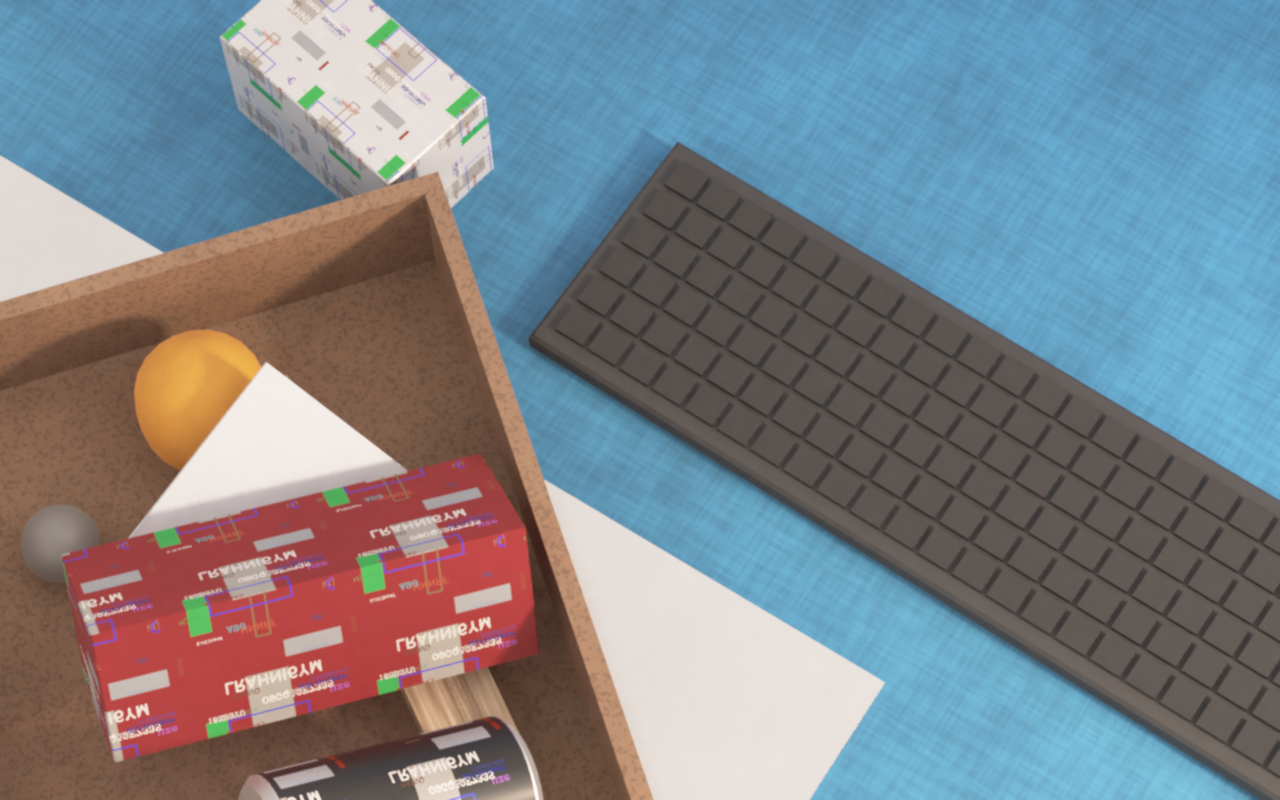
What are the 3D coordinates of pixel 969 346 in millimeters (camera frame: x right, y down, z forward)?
(160, -26, 1667)

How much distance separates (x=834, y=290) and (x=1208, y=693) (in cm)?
26.8

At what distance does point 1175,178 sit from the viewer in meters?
1.72

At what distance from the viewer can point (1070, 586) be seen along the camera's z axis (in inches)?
63.64

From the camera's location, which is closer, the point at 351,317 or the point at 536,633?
the point at 536,633

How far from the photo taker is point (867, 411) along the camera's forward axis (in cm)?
165.7

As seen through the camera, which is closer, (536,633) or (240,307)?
(536,633)

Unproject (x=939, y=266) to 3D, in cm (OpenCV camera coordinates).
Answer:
(14.8, -6.6, 170.3)

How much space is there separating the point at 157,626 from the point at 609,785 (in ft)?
0.76

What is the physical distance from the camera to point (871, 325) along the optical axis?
1672 mm

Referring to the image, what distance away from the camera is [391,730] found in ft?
5.27

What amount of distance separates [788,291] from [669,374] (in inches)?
2.88

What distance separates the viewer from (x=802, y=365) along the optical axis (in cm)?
166.4

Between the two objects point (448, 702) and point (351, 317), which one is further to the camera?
point (351, 317)

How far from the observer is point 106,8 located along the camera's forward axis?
5.804ft

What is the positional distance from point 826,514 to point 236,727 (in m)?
0.30

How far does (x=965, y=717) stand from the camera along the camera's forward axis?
160.9 centimetres
